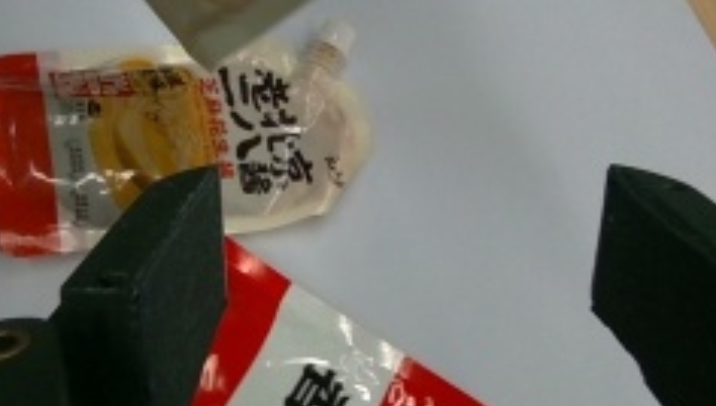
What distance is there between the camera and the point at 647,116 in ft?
1.279

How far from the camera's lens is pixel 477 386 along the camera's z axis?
291 millimetres

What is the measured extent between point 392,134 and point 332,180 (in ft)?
0.164

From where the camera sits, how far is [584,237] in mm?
341

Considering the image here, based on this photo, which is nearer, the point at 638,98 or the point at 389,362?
the point at 389,362

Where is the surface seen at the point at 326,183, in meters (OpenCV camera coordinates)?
(-0.014, -0.009, 0.291)

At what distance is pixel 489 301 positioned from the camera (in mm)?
309

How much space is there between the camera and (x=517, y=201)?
33.5cm

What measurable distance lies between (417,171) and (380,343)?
8.7 centimetres

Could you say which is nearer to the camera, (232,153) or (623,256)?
(623,256)

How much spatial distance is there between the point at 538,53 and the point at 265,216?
0.198 m

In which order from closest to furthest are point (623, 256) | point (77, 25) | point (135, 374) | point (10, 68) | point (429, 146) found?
point (135, 374) → point (623, 256) → point (10, 68) → point (77, 25) → point (429, 146)

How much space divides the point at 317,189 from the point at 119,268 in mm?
220

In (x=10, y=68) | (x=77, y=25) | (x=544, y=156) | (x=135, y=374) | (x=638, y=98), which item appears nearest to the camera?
(x=135, y=374)

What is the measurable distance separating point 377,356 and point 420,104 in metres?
0.131

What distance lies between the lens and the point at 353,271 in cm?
29.1

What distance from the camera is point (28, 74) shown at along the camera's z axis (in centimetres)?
25.8

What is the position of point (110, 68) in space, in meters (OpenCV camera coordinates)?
(-0.104, -0.057, 0.273)

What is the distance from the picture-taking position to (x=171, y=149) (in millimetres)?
264

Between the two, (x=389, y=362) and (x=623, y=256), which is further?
(x=389, y=362)

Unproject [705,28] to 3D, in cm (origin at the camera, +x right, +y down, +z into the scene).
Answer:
(25.5, -12.8, 47.4)

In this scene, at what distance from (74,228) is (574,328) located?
0.228 meters

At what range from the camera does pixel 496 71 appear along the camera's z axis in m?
0.363
